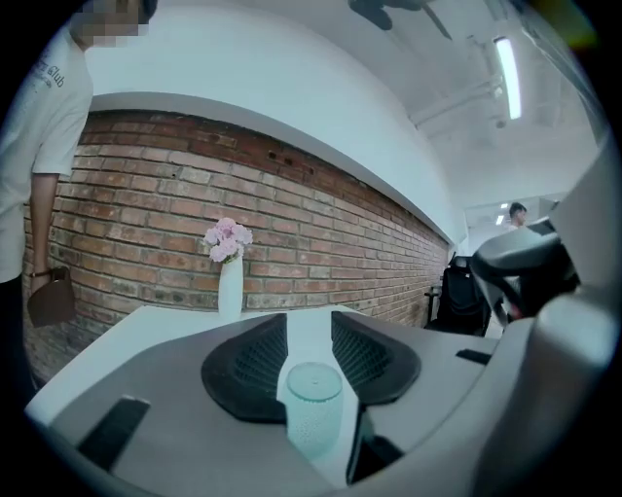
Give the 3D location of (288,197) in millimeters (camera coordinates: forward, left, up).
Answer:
(574, 91, 207)

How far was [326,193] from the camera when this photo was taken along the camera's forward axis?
67.6cm

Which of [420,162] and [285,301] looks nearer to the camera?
[285,301]

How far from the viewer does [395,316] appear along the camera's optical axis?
39.02 inches

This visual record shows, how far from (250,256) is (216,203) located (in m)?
0.22

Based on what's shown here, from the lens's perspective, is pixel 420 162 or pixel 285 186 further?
pixel 420 162

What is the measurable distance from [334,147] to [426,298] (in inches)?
72.00

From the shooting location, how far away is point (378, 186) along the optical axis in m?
0.78

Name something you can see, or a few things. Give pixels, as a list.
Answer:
- pale green translucent cup [313,413]

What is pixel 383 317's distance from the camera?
0.90 meters

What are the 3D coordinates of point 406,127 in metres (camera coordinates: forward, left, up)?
(1.095, -0.996, 1.249)

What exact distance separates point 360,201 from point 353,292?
1.676 ft

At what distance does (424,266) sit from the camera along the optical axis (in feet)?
4.45

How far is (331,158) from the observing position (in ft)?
1.97

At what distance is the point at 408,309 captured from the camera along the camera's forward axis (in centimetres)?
111.7

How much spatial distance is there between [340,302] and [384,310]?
0.45 meters

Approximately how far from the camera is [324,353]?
0.31 metres

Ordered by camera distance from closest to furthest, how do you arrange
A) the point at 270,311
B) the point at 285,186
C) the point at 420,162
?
the point at 270,311 → the point at 285,186 → the point at 420,162
